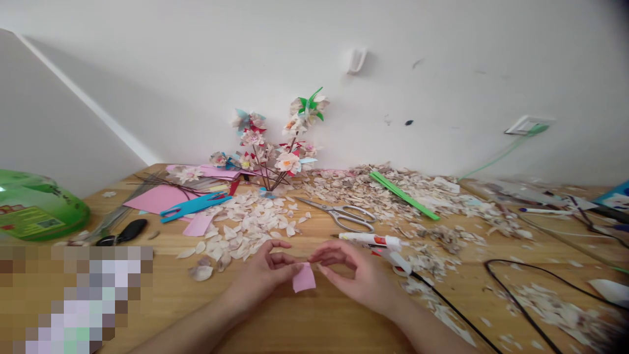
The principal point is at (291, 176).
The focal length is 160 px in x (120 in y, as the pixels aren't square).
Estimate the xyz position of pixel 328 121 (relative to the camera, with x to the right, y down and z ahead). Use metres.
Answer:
(0.116, -0.230, 0.491)

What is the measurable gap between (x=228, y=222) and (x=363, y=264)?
0.936 ft

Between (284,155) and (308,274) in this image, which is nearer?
(308,274)

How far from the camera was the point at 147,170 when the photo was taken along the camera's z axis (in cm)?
56.1

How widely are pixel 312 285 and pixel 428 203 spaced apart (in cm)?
46.6

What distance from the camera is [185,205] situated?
0.367 m

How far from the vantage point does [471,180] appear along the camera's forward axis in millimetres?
598

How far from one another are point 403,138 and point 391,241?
49.1 centimetres

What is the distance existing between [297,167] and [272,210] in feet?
0.529

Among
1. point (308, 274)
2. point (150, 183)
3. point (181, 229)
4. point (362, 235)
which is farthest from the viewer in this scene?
point (150, 183)

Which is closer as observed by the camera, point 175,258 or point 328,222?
point 175,258

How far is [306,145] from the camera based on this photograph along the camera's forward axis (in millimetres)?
501

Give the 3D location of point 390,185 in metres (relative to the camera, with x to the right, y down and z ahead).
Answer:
(0.326, 0.038, 0.517)

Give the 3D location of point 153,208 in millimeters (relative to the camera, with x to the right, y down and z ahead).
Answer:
(-339, 104, 382)

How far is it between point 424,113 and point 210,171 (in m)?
0.731

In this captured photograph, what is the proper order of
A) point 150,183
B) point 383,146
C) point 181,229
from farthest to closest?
1. point 383,146
2. point 150,183
3. point 181,229

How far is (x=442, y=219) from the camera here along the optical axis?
420 millimetres

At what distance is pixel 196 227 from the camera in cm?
33.4

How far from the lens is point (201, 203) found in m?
0.380

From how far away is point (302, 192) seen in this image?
485mm

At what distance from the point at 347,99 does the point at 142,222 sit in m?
0.657

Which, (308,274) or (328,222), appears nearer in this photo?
(308,274)

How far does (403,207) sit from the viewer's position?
0.447 metres
